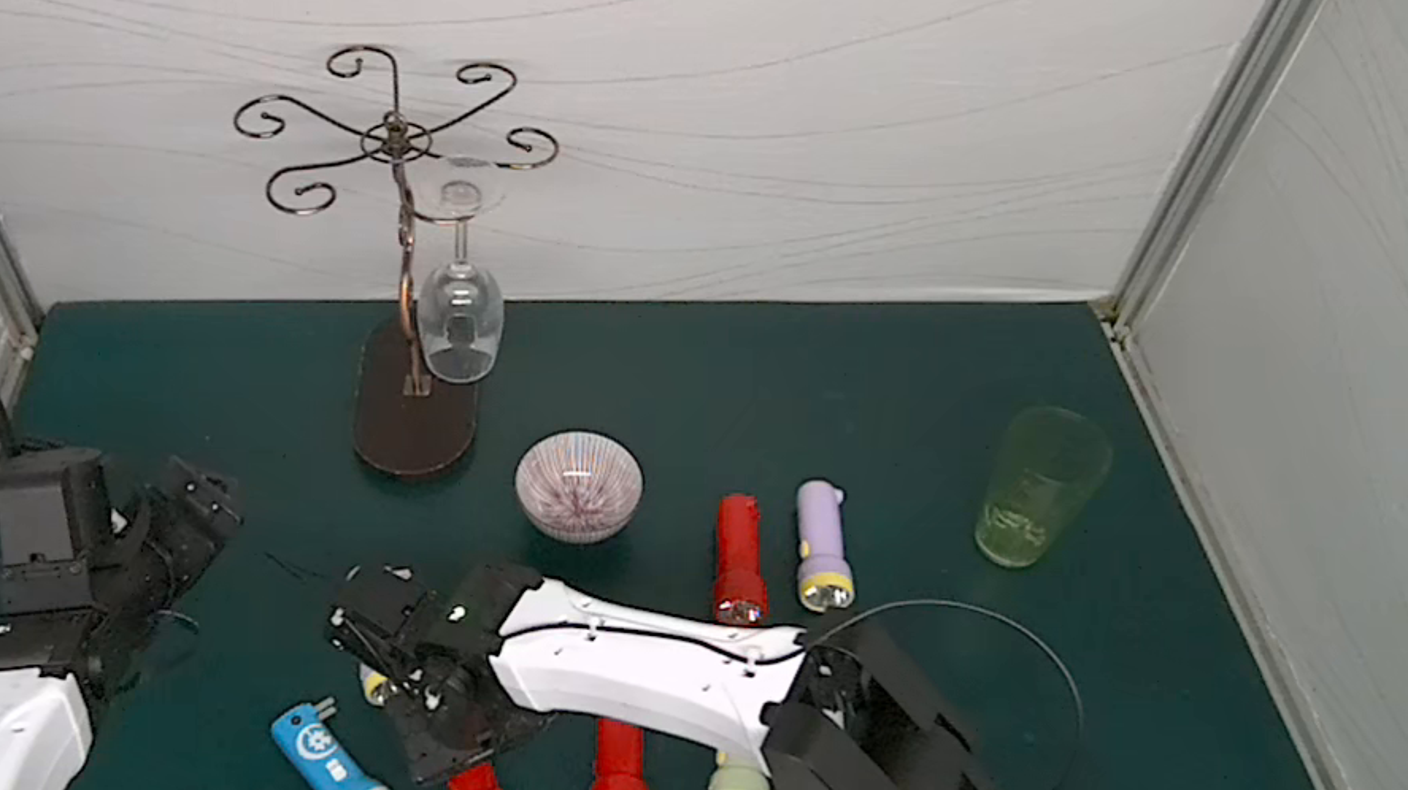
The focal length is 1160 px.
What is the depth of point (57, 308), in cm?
125.7
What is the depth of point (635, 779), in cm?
87.9
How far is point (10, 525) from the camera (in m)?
0.64
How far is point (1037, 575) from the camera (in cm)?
104.1
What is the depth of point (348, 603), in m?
0.74
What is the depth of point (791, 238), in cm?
121.6
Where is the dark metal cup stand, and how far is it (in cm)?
(408, 148), 92.1 cm
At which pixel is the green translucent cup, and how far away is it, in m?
(1054, 452), 0.984 m
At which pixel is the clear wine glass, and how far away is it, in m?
(457, 303), 0.908 m
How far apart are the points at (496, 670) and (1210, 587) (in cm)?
72.4
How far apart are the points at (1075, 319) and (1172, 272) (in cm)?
10.2
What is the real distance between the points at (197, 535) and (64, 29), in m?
0.51
